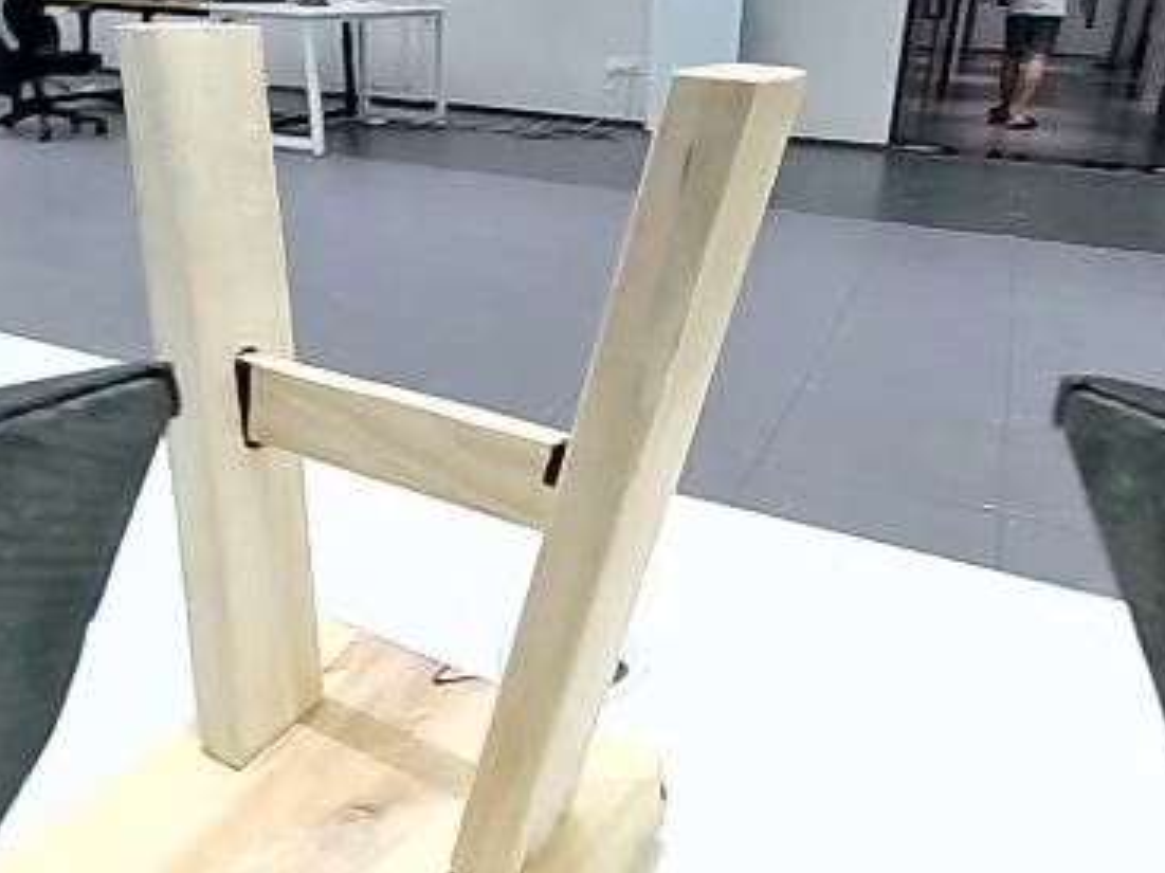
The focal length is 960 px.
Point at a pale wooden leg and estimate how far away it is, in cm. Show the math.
Pixel: (207, 204)
Endpoints: (188, 26), (269, 745)
Size in pixels = sqrt((269 - 188)^2 + (745 - 26)^2) = 724 px
Real size ≈ 21.5 cm
Depth = focal length * real size / size in pixels = 960 * 21.5 / 724 = 28.5 cm
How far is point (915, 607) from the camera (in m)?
0.414
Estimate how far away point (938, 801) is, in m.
0.316
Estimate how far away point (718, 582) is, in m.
0.425
